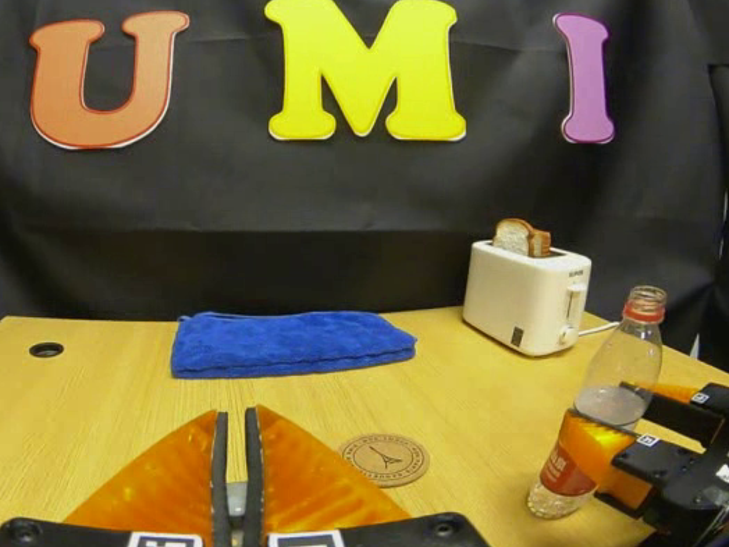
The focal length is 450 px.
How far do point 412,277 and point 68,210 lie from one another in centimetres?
58.7

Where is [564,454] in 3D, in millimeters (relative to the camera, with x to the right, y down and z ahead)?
(154, 147, 277)

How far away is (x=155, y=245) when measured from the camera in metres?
0.637

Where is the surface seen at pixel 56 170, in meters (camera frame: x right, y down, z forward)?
(-0.492, -0.186, 0.575)

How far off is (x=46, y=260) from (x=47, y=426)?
0.397 metres

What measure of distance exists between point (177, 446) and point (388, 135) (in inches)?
25.82

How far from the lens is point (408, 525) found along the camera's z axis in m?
0.079

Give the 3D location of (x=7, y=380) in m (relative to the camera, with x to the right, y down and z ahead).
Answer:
(-0.420, 0.168, 0.402)

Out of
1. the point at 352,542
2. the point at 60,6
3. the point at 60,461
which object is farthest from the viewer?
the point at 60,6

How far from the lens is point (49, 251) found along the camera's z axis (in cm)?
59.9

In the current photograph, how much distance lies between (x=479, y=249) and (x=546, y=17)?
1.757 feet

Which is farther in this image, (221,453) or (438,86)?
(438,86)

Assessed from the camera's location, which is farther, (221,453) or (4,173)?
(4,173)

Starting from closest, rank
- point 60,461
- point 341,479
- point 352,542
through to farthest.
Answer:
point 352,542
point 341,479
point 60,461

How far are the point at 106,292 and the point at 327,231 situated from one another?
38.5 cm

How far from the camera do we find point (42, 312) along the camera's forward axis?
0.633 metres

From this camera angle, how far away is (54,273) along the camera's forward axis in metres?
0.612

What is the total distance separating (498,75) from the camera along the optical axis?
2.287 ft

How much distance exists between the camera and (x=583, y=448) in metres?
0.260

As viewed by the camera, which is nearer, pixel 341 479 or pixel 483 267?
pixel 341 479

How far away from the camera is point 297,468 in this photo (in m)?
0.111

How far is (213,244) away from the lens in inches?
25.82
